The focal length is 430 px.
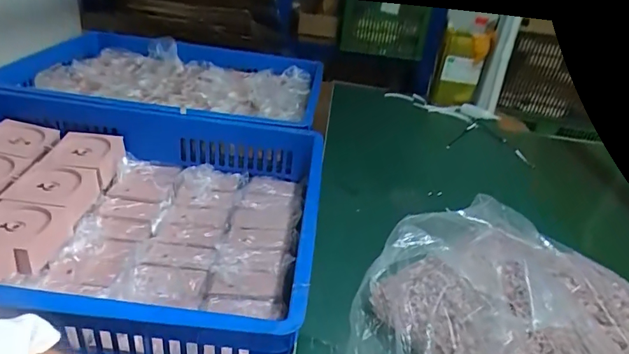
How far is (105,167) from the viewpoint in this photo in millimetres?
763

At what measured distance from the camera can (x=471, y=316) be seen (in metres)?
0.47

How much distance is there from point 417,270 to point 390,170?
79.1cm

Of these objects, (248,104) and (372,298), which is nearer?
(372,298)

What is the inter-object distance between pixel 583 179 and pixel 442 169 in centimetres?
60.3

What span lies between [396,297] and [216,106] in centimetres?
68.2

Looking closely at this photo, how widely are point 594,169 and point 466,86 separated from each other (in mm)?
486

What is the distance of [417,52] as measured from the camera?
209.5 cm

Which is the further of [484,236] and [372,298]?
[484,236]

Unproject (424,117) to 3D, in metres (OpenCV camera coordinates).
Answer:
(0.312, -0.169, 1.231)

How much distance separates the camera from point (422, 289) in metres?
0.50

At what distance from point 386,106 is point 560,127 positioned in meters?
1.37

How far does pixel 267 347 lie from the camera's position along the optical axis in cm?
43.7

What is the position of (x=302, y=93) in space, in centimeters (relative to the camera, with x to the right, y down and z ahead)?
(-3.3, -22.1, 114.5)

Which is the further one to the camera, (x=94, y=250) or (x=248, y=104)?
(x=248, y=104)

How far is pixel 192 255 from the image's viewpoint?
64.8 centimetres

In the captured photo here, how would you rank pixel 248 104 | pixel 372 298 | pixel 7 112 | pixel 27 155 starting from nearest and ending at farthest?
pixel 372 298 < pixel 27 155 < pixel 7 112 < pixel 248 104

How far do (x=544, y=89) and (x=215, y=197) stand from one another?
1.83 metres

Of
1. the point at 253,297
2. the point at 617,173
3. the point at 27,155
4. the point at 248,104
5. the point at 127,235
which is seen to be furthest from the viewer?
the point at 617,173

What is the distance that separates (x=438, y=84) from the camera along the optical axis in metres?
1.16

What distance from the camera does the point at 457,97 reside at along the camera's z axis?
46.75 inches

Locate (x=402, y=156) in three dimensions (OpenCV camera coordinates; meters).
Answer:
(0.261, -0.060, 1.293)

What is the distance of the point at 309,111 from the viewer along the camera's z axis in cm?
93.1
